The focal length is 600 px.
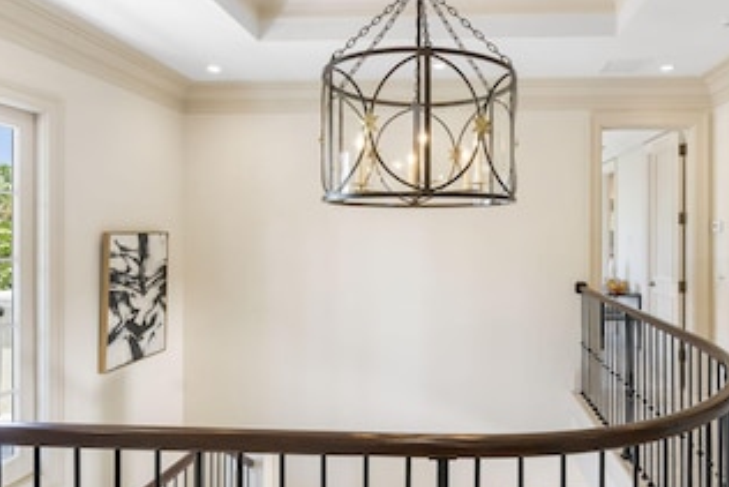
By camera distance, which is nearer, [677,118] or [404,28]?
[404,28]

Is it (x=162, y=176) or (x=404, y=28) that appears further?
(x=162, y=176)

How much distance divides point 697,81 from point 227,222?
406 cm

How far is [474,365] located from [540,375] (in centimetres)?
55

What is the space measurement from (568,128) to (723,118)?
1.18 meters

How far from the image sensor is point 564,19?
11.9ft

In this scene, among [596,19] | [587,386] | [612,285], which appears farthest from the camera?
[612,285]

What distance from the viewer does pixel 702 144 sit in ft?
14.7

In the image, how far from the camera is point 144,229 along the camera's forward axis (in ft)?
15.4

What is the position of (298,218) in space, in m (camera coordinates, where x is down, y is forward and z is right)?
(-0.22, 5.15, -0.52)

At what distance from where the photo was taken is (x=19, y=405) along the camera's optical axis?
3.64m

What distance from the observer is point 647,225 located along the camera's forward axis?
6207 millimetres

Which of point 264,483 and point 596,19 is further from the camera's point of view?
point 264,483

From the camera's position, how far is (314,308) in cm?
514

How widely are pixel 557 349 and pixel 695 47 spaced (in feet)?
8.20

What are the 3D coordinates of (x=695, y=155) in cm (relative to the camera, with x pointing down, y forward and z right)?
(-71, 452, 270)

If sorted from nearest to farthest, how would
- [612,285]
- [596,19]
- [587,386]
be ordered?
[596,19] < [587,386] < [612,285]

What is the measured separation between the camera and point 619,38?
11.7ft

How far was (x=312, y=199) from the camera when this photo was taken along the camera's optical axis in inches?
201

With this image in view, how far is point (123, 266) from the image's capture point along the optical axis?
4.37 meters

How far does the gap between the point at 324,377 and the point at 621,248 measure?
5245 mm

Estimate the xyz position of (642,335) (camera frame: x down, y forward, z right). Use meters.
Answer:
(0.57, 3.50, 1.73)

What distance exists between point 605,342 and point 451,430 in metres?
1.47
